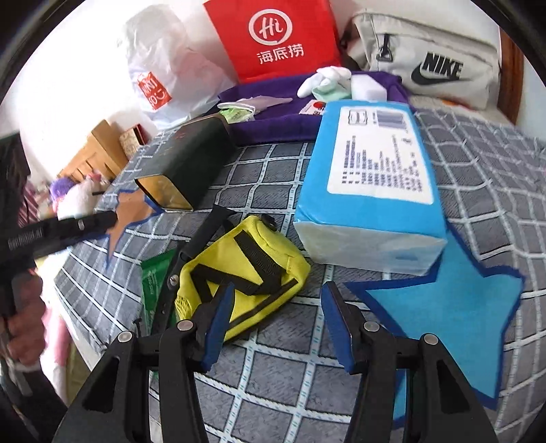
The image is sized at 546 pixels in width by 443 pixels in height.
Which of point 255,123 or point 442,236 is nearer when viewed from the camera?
point 442,236

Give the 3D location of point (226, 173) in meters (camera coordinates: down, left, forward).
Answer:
(-0.073, 0.063, 0.252)

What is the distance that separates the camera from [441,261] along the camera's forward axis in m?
0.122

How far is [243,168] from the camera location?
0.247 metres

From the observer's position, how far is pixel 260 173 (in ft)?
0.764

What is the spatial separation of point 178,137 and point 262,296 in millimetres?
220

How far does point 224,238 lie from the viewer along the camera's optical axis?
0.528ft

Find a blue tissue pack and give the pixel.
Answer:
(372, 177)

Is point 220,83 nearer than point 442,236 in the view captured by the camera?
No

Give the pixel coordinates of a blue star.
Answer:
(454, 314)

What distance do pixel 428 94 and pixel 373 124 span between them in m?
0.298

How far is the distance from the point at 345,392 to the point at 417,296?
79 millimetres

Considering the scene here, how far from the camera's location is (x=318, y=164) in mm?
132

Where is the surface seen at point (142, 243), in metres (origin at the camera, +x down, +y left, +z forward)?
(0.014, 0.169, 0.226)

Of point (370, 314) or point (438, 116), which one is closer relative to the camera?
point (370, 314)

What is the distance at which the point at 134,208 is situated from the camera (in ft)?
0.919

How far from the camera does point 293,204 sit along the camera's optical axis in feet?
0.630

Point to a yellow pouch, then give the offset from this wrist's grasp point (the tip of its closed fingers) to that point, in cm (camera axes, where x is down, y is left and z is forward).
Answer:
(239,269), offset (-1.0, 2.8, 1.7)

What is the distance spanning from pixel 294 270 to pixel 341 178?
64 millimetres

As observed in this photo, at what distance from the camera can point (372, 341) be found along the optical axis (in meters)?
0.064
